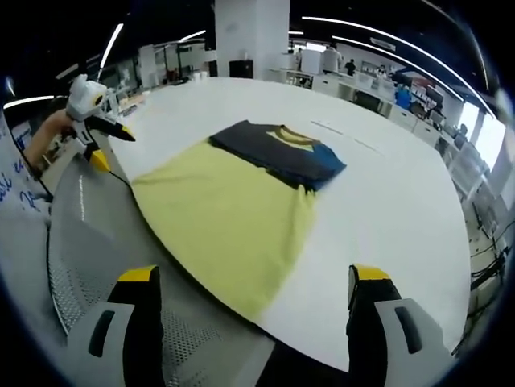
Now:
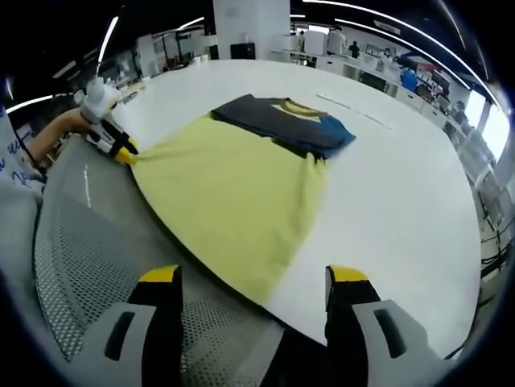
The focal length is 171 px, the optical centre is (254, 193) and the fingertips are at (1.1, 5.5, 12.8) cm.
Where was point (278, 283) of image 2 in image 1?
[270, 304]
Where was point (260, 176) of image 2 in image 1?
[254, 208]
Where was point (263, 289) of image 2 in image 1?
[256, 309]
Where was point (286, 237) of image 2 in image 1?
[277, 263]
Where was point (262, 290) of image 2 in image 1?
[255, 310]
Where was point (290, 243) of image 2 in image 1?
[281, 269]
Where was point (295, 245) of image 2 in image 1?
[285, 271]
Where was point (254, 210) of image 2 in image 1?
[248, 239]
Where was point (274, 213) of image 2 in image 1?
[267, 242]
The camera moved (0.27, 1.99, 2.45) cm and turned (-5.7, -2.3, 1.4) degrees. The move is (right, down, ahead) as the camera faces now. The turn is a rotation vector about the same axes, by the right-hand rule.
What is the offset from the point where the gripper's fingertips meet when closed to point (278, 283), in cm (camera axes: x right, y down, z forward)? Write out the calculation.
Same point in image 1: (270, 304)
Lens distortion: too large to triangulate
Estimated depth ~ 16.3 cm
Right of the camera ~ 2.6 cm
Down from the camera ~ 9.5 cm
From the fingertips = (right, down, depth) - fingertips = (2.6, 9.5, 16.3) - (1.1, 5.5, 12.8) = (1.5, 4.0, 3.5) cm
Between the fingers? no
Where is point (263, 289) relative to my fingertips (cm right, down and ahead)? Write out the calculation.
Same point in image 1: (256, 309)
Lens distortion: too large to triangulate
Estimated depth ~ 15.5 cm
Right of the camera ~ 0.9 cm
Down from the camera ~ 9.8 cm
From the fingertips = (right, down, depth) - fingertips = (0.9, 9.8, 15.5) - (1.1, 5.5, 12.8) = (-0.2, 4.3, 2.7) cm
Between the fingers? no
